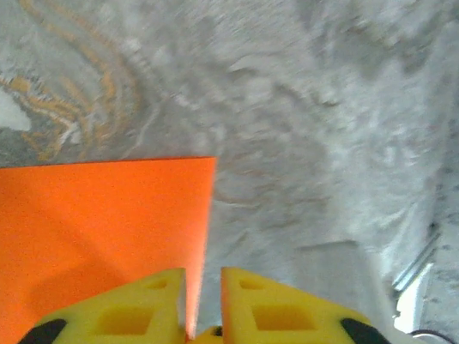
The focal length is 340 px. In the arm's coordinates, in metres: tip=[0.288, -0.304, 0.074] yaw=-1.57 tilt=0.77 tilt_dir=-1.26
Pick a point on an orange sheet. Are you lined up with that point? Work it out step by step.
Orange sheet: pixel (79, 230)
Where the gripper would land, going straight down: (100, 220)
Gap right in the picture ~ -0.009 m
Gap up in the picture ~ -0.001 m
Picture right, in the arm's axes = (cos(yaw), sin(yaw)) = (cos(-1.57), sin(-1.57)) = (0.001, -1.000)
Picture up, in the arm's axes = (-sin(yaw), cos(yaw)) = (1.000, 0.001)
Move = gap right * picture right + gap up * picture up = -0.009 * (0.001, -1.000) + (-0.001) * (1.000, 0.001) = (-0.001, 0.009) m
New position = tip + move = (0.288, -0.304) + (-0.001, 0.009) = (0.287, -0.295) m
Distance to move = sqrt((-0.001)**2 + 0.009**2) = 0.009 m
Lined up (within 0.02 m)? 0.009 < 0.02, so yes
